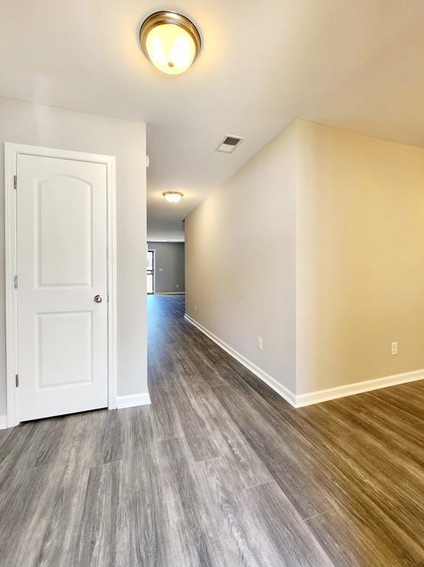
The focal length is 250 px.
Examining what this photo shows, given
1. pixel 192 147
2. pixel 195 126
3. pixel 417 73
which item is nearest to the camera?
pixel 417 73

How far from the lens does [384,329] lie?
8.35 ft

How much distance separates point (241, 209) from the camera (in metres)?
3.19

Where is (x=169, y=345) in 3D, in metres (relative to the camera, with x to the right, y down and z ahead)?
(-0.67, 0.98, 3.87)

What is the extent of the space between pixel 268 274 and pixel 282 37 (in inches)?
68.8

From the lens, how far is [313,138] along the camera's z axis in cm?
222

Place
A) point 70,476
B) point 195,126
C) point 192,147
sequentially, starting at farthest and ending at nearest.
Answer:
point 192,147 > point 195,126 > point 70,476

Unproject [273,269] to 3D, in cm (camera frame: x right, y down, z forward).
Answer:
(61, -14, 251)

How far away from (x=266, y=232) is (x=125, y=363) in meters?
1.88

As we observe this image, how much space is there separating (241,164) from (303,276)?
1.73m

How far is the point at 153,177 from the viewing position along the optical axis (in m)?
3.49

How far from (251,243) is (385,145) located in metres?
1.61

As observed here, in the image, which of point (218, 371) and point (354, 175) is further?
point (218, 371)

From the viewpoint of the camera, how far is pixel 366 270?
244cm

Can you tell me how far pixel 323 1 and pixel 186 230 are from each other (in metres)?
4.86

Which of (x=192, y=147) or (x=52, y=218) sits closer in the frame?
(x=52, y=218)

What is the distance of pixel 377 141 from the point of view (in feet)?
8.15

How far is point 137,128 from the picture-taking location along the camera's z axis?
7.01 feet

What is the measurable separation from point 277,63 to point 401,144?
1.85 m

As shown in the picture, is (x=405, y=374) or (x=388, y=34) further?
(x=405, y=374)

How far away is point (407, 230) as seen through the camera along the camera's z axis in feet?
8.67

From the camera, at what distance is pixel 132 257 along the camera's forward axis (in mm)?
2138

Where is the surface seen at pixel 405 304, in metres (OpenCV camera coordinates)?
(2.06, 0.23, 2.65)
